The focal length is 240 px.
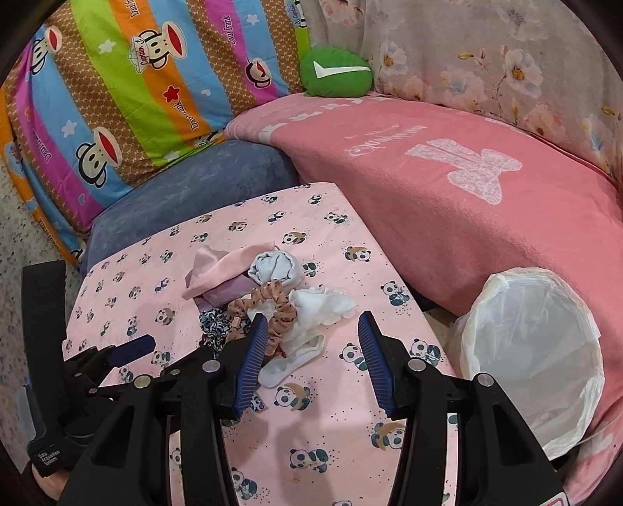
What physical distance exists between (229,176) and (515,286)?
2.339 feet

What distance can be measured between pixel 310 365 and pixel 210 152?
89.9cm

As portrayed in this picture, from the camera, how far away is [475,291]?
13.66 inches

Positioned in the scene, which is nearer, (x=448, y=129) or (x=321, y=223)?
(x=321, y=223)

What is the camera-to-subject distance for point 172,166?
80.8 centimetres

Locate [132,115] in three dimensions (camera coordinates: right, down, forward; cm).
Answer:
(-63.6, -51.7, 55.0)

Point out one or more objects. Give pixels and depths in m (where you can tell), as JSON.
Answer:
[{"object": "white sock", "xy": [323, 308], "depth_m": 0.209}, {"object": "blue cushion", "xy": [203, 183], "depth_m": 0.624}, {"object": "pink blanket", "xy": [467, 218], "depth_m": 0.309}, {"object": "white bag", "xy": [529, 350]}, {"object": "green cushion", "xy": [335, 74], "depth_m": 0.873}, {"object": "striped cartoon quilt", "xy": [129, 97]}]

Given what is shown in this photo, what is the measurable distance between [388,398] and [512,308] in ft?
1.106

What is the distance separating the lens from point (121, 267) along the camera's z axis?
0.405m

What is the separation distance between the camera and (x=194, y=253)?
1.242ft

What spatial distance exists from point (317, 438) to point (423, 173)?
0.408 m

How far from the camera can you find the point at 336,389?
0.208m

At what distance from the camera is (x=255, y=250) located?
0.282 m

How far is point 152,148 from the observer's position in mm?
698

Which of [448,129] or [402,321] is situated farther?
[448,129]

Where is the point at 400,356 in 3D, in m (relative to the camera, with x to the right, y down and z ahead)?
(0.035, 0.038, 0.088)

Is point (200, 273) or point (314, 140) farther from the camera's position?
point (314, 140)

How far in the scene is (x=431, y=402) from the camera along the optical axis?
62 mm
